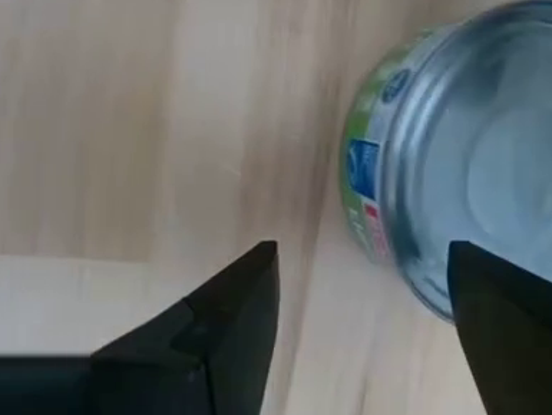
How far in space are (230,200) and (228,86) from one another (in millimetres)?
30

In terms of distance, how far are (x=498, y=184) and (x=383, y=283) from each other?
0.166 feet

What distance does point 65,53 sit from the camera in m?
0.114

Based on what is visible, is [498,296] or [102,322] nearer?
[498,296]

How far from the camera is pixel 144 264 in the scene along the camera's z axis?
0.423 feet

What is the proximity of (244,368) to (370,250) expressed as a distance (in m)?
0.064

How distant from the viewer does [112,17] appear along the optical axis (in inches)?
4.51

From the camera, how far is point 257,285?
84 mm

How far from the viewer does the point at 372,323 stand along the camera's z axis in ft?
0.490

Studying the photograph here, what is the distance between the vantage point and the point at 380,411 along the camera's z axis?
6.20 inches

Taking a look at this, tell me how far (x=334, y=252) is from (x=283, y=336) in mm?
30

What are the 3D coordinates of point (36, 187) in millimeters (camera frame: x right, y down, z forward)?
(-58, -5, 119)

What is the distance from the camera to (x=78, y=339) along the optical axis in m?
0.129

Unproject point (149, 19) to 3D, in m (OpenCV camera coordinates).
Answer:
(-0.031, -0.046, 0.116)

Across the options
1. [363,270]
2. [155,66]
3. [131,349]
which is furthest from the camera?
[363,270]

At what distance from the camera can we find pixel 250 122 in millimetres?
127

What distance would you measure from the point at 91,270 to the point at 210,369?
0.075 m

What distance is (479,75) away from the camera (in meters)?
0.104

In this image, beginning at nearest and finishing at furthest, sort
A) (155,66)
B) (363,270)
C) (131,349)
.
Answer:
(131,349), (155,66), (363,270)

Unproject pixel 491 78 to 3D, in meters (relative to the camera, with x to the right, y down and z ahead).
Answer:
(0.050, -0.030, 0.105)

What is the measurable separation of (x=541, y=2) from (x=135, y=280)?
0.403 ft

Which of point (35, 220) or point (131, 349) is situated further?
point (35, 220)

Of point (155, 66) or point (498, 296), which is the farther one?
point (155, 66)
